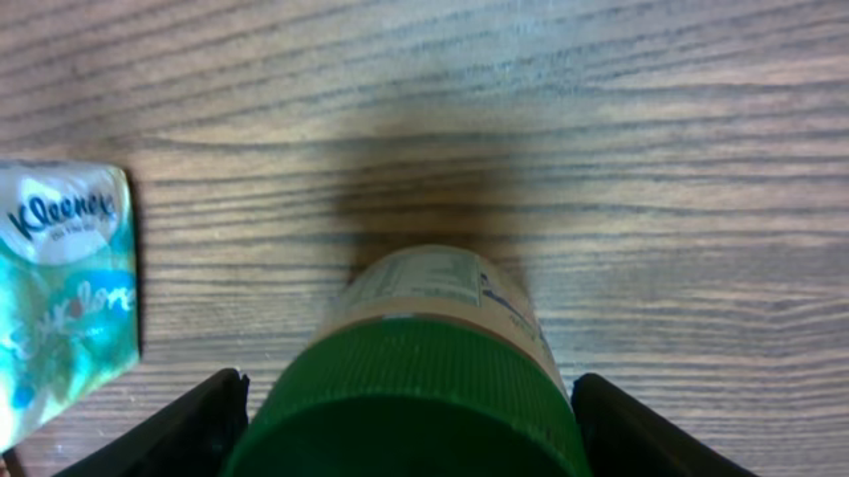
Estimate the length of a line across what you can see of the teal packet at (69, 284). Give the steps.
Actual size ≈ 7.5 cm
Edges: (69, 163), (69, 404)
Size in pixels = 404 - 163 = 241 px
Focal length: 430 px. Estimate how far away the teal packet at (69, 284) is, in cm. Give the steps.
Depth = focal length · actual size / size in pixels = 430 · 7.5 / 241 = 13.4 cm
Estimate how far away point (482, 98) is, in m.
0.130
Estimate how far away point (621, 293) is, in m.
0.139
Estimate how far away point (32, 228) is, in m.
0.111
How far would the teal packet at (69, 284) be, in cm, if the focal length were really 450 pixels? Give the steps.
Depth = focal length · actual size / size in pixels = 450 · 7.5 / 241 = 14.0 cm
